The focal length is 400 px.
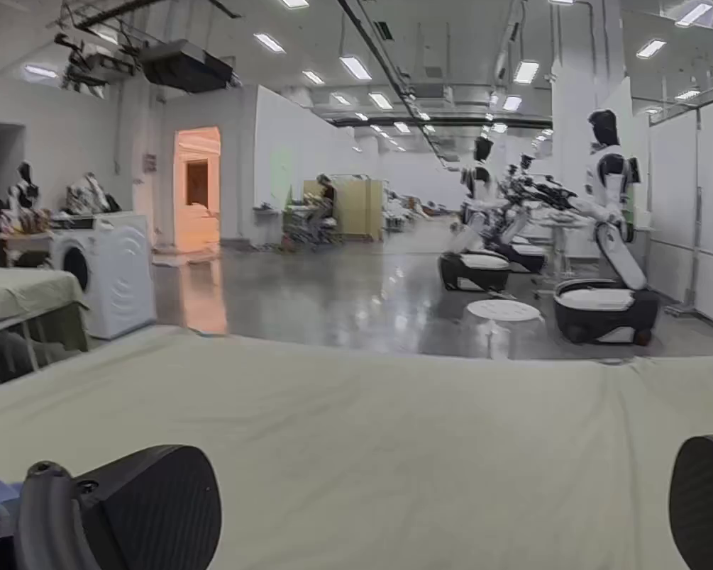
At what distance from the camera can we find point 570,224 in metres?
3.426

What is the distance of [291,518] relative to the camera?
1.696 ft

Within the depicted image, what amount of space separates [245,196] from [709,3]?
9.722m

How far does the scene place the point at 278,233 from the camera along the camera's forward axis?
7.912 metres

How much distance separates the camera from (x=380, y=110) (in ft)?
26.769

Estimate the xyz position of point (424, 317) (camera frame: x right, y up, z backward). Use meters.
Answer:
(0.558, -0.276, -3.308)

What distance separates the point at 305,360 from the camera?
3.688 feet

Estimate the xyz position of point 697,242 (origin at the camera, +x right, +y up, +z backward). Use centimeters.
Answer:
(282.0, 31.5, -253.3)

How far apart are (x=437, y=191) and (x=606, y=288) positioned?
5.742 metres

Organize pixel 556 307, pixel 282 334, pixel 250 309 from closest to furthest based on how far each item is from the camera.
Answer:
1. pixel 556 307
2. pixel 282 334
3. pixel 250 309

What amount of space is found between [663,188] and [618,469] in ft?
12.624

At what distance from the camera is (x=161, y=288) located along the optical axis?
4.443m

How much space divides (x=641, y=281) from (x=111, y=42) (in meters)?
8.634

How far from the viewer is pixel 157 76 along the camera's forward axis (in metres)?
6.216

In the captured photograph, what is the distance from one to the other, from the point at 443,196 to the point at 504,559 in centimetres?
778.6

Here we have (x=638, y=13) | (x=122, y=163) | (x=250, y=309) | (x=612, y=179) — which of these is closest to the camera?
(x=612, y=179)

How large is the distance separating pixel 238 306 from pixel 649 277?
4195mm

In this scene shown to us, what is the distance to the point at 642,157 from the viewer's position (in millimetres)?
3503

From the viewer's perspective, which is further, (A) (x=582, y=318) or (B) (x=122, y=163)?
(B) (x=122, y=163)

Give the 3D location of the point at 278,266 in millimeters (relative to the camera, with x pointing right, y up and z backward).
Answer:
(-1165, 267, -5978)

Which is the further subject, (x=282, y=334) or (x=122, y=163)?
(x=122, y=163)

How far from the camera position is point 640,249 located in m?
3.657

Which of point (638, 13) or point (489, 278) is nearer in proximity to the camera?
point (489, 278)
